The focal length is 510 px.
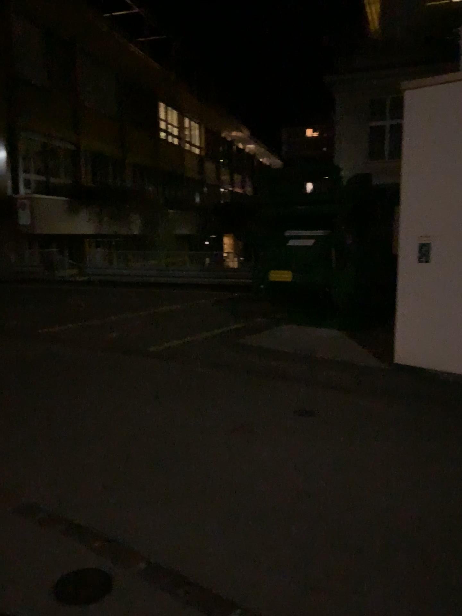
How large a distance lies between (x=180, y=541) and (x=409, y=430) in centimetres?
250

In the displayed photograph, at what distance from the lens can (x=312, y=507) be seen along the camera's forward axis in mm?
3109

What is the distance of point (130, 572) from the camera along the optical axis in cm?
246

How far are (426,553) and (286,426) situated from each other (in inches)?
74.8

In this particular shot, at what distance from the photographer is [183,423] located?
4.50 metres

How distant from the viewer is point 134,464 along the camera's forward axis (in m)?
3.67

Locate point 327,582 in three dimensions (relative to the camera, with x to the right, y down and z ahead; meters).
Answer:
(0.46, 1.33, 2.44)

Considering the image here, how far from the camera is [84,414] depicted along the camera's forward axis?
4684 mm

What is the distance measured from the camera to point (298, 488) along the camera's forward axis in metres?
3.36

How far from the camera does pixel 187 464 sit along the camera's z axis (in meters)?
3.68

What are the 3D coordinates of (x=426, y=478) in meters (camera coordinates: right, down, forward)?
(1.35, 1.22, 3.54)

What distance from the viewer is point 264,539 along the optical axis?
9.09ft

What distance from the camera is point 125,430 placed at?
14.1ft

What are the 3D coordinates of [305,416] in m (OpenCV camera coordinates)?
(0.70, 1.07, 4.76)

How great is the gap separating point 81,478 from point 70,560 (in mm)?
916
